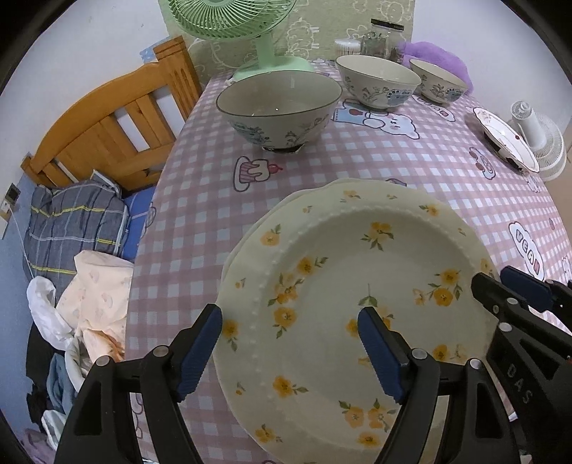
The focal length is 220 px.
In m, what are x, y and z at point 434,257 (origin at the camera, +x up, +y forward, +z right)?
(-0.006, 0.127, 0.101)

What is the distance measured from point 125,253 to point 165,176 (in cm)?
47.9

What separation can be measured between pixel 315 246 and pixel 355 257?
0.03 m

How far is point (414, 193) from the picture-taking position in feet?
0.44

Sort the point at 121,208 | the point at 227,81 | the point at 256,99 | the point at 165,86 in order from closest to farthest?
the point at 256,99, the point at 227,81, the point at 165,86, the point at 121,208

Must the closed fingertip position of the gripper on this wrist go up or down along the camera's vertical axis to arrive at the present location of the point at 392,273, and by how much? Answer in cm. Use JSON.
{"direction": "up", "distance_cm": 1.9}

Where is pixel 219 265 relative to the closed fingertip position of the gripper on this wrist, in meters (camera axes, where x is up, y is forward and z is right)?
(0.021, 0.048, -0.057)

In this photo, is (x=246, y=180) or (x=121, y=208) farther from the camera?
(x=121, y=208)

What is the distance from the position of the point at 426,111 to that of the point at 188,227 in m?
0.40

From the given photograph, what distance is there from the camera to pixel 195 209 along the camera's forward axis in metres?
0.21

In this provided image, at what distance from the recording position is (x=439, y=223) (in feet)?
0.41

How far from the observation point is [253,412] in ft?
0.28

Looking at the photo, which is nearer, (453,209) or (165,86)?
(453,209)

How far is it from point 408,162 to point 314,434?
267mm

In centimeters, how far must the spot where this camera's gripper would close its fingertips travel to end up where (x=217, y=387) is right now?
8.7

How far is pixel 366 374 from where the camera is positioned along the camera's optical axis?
0.368ft

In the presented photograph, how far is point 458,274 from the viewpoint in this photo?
0.12 meters

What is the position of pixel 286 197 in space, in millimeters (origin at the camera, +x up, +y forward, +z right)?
(48, 199, -1)

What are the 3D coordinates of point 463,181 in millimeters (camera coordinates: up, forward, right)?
(84, 198, 217)

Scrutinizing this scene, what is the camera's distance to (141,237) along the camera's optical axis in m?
0.20

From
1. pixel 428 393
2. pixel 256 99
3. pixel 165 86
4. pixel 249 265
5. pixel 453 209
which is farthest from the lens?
pixel 165 86

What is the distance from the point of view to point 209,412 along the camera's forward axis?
126 mm

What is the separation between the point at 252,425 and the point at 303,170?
21.7 centimetres

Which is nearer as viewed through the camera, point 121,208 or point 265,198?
point 265,198

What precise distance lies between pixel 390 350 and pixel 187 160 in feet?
0.93

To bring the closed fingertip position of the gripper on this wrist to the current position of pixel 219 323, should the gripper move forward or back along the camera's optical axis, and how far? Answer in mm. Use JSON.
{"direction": "back", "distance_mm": 31}

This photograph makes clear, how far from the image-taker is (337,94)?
0.17m
